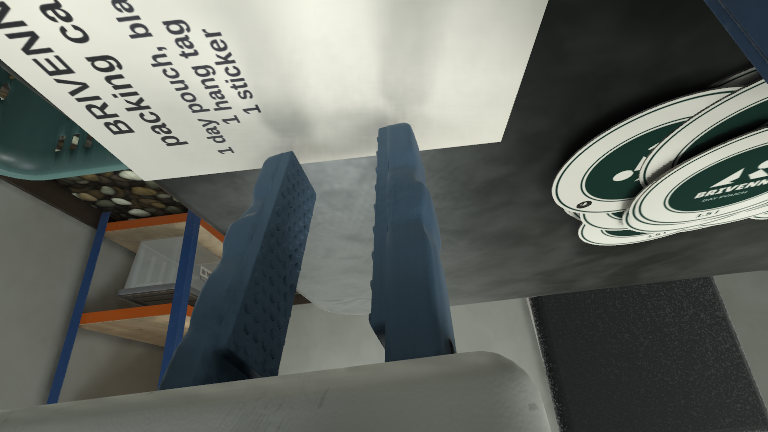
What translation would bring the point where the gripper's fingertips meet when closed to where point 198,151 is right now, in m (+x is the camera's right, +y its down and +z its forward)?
(-0.071, -0.002, 0.007)

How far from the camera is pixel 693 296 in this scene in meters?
0.844

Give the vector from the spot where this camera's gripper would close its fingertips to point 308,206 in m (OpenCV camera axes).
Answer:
(-0.028, 0.019, 0.003)

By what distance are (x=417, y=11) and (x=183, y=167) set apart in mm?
108

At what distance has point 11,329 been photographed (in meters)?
1.187

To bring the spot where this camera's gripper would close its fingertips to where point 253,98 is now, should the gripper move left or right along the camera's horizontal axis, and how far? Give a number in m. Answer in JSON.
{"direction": "left", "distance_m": 0.043}

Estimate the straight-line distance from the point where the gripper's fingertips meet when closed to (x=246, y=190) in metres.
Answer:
0.073

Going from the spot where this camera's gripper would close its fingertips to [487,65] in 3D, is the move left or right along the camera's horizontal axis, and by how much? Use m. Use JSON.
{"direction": "right", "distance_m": 0.032}

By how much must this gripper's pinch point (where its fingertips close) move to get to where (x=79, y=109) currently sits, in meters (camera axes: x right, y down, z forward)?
(-0.097, -0.011, -0.016)

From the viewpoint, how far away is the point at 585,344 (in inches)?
32.67

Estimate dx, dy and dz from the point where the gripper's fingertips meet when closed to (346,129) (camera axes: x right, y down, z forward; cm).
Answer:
(-1.4, -1.0, 0.4)

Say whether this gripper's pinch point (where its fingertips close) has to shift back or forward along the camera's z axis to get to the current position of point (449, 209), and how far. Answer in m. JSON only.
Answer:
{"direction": "forward", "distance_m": 0.070}

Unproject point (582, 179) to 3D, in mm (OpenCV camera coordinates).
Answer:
(91, -17, 173)

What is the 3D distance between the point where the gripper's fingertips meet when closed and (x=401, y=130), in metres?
0.015

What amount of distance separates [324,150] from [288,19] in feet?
0.184

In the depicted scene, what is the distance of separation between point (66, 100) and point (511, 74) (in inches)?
5.49

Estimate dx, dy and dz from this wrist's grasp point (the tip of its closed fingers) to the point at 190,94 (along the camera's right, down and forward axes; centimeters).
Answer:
(-6.1, -1.6, -1.7)

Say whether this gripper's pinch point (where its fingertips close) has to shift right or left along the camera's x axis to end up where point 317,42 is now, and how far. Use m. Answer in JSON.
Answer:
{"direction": "left", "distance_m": 0.019}

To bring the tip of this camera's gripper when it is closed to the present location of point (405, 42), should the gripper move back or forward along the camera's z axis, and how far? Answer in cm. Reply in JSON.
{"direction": "back", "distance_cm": 2.7}

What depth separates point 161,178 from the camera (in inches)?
6.13
